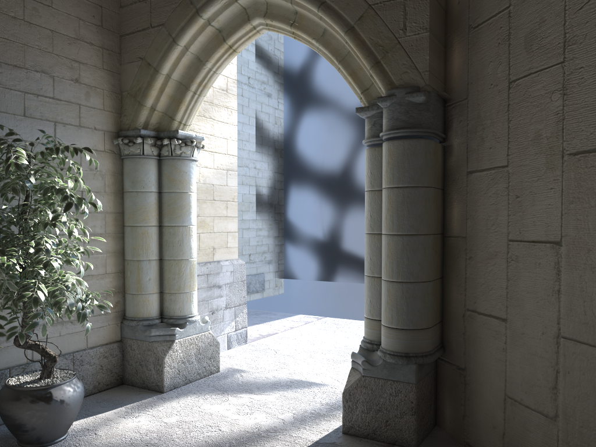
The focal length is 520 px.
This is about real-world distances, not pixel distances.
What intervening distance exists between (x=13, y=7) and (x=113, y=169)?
1.07 metres

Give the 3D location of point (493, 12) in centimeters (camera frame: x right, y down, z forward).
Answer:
(88, -105, 231)

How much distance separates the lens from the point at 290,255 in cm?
507

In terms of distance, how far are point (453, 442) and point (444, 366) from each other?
0.38 metres

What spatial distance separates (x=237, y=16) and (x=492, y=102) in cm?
170

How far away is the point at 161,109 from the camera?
348 centimetres

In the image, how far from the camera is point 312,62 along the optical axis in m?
4.86

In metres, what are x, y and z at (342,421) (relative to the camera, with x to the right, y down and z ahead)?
(0.24, 0.92, 2.72)

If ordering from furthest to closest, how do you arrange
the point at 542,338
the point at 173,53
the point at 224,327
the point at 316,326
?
the point at 316,326
the point at 224,327
the point at 173,53
the point at 542,338

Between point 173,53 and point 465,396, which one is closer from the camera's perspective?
point 465,396

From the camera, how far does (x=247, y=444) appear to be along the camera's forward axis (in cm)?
259

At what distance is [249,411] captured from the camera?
10.0ft

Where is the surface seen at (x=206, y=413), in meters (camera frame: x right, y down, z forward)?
(-0.53, 0.97, 3.02)

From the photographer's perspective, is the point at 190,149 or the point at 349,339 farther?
the point at 349,339

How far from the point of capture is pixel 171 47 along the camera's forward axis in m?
3.26

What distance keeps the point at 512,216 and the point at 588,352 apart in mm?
644

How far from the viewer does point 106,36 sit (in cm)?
341

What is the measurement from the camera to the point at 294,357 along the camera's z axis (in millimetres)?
4299

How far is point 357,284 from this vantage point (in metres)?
9.35

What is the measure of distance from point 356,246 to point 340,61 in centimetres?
214

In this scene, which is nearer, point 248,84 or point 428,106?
point 428,106

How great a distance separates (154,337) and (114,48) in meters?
1.95

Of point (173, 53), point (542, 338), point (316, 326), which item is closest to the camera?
point (542, 338)
